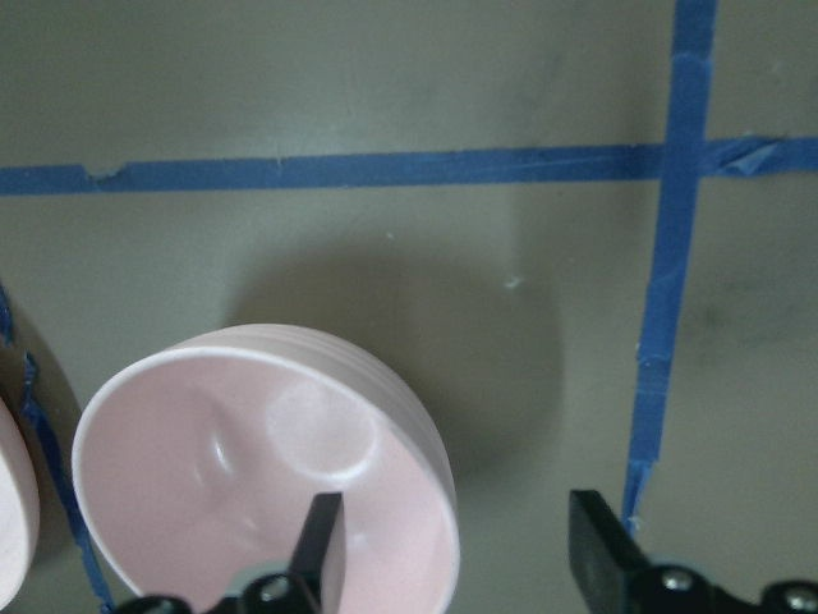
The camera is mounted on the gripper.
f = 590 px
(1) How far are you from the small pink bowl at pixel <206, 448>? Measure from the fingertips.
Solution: 0.104 metres
